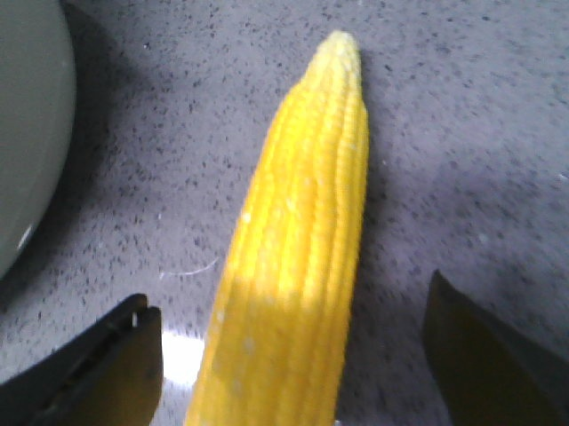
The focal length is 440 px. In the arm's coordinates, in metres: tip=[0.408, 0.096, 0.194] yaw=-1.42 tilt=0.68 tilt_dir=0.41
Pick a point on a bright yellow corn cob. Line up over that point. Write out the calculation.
Bright yellow corn cob: at (273, 361)
Spot straight below the gripper: (310, 324)
Offset right in the image ≈ -0.013 m
Offset up in the image ≈ -0.011 m
Image right, in the arm's axes = (cos(yaw), sin(yaw)) = (cos(-1.42), sin(-1.42)) = (0.150, -0.989)
Image up, in the arm's axes = (-sin(yaw), cos(yaw)) = (0.989, 0.150)
Move = offset right × image right + offset up × image up = -0.013 × (0.150, -0.989) + (-0.011) × (0.989, 0.150) = (-0.013, 0.011) m
New position = tip + move = (0.408, 0.096) + (-0.013, 0.011) = (0.395, 0.107) m
Distance to move = √((-0.013)² + 0.011²) = 0.017 m
Already lined up (within 0.02 m)? 0.017 < 0.02, so yes
